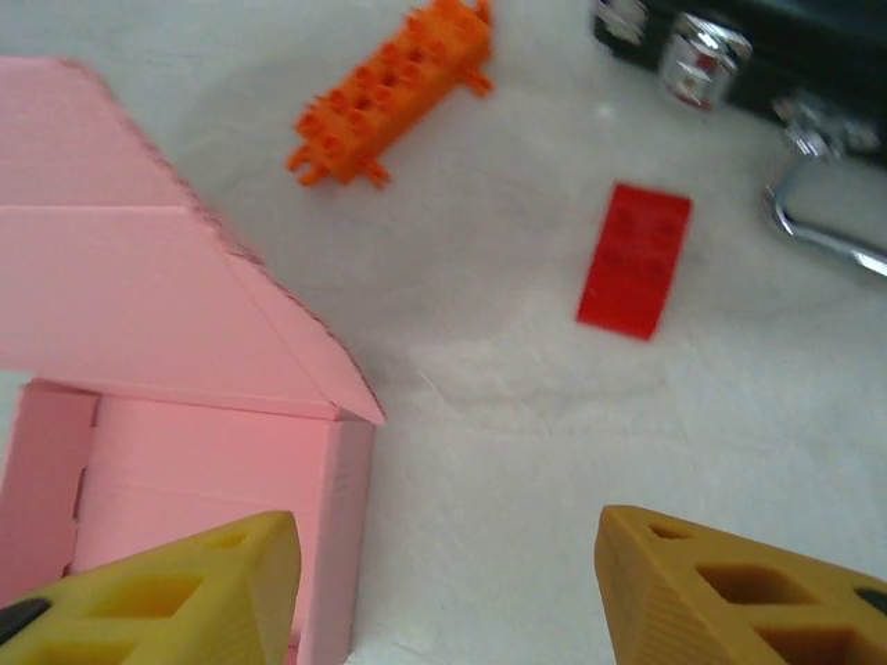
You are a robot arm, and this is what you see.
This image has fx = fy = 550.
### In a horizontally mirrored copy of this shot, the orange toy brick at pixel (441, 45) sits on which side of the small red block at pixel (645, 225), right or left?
Right

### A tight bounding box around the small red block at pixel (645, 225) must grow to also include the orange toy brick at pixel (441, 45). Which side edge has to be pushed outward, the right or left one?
Left

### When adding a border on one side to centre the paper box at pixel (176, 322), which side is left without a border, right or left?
Right

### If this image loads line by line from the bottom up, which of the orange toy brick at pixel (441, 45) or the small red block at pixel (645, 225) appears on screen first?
The small red block

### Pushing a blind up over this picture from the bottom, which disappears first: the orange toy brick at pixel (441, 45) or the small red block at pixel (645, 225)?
The small red block

